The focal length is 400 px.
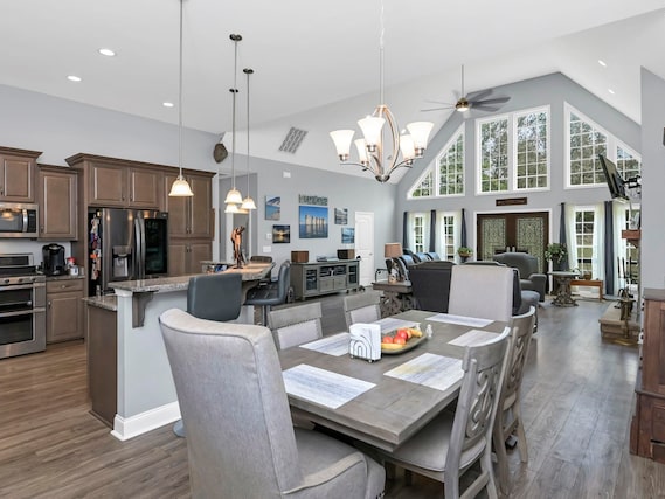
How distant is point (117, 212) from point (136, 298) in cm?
287

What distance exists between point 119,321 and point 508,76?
9.76m

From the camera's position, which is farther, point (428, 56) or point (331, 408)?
point (428, 56)

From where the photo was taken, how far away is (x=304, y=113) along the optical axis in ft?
24.6

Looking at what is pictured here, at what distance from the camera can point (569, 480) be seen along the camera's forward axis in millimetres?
2217

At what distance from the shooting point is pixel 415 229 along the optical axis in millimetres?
11690

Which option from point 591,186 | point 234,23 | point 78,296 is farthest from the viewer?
point 591,186

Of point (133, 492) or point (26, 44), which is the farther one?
point (26, 44)

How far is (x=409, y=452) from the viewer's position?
5.47ft

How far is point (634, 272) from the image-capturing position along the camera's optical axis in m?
7.31

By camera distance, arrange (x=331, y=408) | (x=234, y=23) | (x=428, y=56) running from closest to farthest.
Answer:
(x=331, y=408) < (x=234, y=23) < (x=428, y=56)

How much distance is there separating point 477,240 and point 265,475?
33.7 feet

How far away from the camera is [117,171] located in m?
5.17

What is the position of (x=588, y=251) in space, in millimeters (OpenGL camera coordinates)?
(5801, -55, -9094)

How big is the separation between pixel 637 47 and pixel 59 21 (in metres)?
5.41

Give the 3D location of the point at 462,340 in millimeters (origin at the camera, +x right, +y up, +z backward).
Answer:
(762, -536, -2346)

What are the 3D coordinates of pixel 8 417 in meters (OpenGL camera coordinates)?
(-2.42, -1.26, -2.93)

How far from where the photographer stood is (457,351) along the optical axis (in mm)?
2136

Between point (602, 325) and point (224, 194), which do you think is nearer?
point (602, 325)

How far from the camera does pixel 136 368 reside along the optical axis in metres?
2.76

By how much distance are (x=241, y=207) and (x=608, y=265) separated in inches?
321

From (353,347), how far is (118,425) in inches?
73.0

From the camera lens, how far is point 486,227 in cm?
1049
